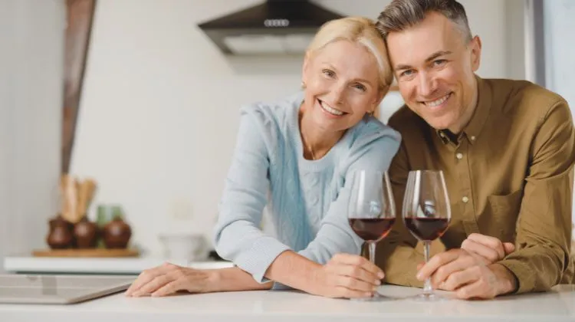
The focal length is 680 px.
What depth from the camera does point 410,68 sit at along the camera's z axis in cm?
165

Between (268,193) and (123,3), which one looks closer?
(268,193)

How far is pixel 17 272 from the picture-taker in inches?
135

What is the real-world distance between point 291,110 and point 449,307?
2.59 ft

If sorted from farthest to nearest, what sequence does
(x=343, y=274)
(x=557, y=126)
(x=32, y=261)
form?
(x=32, y=261) > (x=557, y=126) > (x=343, y=274)

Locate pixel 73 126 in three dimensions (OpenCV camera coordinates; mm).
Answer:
(-1249, -204, 4000)

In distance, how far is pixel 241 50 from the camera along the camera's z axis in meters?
3.74

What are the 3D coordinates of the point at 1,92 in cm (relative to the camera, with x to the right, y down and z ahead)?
(-145, -35, 346)

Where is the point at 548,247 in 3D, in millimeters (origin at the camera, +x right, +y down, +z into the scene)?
(577, 191, 1513)

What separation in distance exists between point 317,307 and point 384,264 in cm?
54

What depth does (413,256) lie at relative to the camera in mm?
1569

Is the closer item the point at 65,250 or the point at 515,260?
the point at 515,260

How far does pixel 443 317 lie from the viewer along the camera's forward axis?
1.01 meters

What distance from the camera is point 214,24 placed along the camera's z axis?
3.31 meters

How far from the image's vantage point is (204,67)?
3.90 meters

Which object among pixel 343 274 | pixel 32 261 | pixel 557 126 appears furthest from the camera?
pixel 32 261

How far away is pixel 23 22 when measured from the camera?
3697mm

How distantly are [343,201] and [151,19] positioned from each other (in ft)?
8.99

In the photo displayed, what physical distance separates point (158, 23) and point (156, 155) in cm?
76

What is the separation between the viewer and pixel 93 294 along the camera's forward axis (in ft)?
4.05

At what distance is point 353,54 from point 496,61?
239cm

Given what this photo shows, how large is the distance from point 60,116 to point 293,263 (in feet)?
9.87

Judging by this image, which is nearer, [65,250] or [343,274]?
[343,274]
